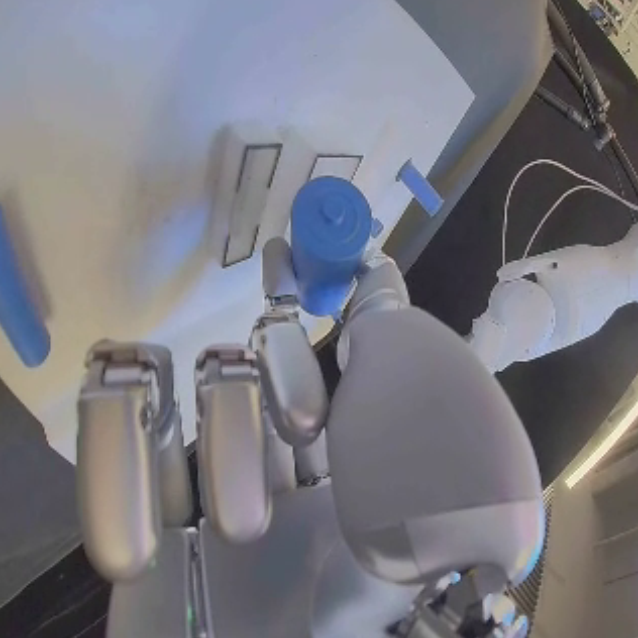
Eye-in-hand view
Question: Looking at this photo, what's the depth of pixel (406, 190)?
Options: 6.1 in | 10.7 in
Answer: 10.7 in

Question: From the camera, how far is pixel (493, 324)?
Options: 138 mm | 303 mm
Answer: 303 mm

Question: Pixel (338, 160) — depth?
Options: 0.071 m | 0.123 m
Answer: 0.123 m

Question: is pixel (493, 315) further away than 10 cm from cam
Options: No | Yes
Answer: Yes

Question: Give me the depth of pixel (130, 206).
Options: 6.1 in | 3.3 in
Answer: 3.3 in

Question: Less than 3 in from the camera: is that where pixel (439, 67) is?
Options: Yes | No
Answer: No

